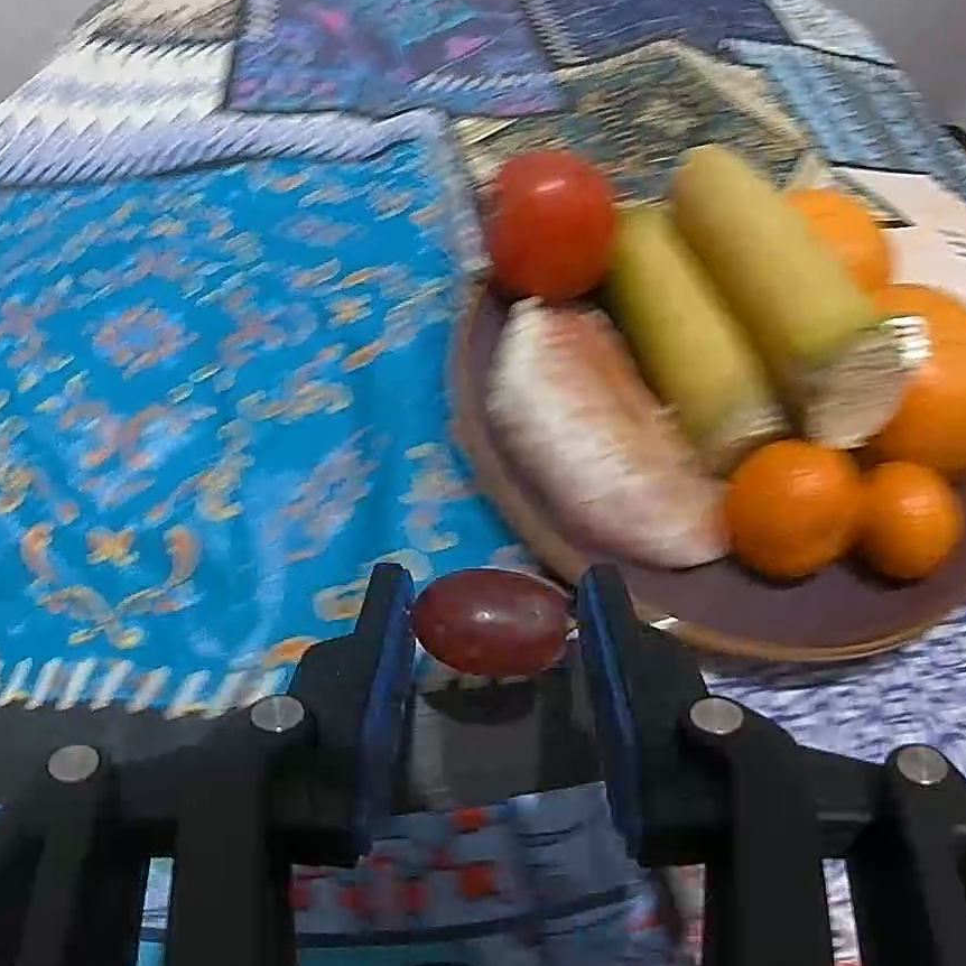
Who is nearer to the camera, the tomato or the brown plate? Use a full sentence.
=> Out of the tomato and the brown plate, closest to the camera is the brown plate.
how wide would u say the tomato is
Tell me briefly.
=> The estimated width of the tomato is 4.2 cm.
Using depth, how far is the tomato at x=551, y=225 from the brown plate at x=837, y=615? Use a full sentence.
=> Measured point to point, the tomato at x=551, y=225 and the brown plate at x=837, y=615 are 14.2 cm apart.
